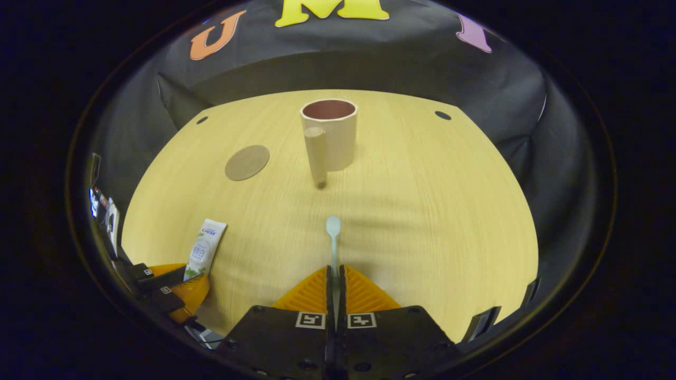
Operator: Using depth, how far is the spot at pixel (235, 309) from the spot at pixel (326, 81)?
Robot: 68.5 cm.
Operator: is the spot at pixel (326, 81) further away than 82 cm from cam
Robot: No.
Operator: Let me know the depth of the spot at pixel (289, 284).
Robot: 17.7 cm.
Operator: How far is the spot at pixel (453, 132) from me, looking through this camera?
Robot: 33.9 cm.
